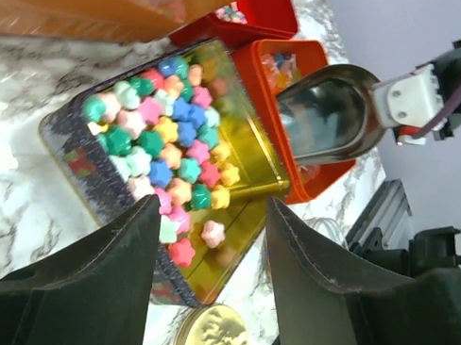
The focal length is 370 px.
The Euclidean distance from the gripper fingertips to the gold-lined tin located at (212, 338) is 21.3cm.
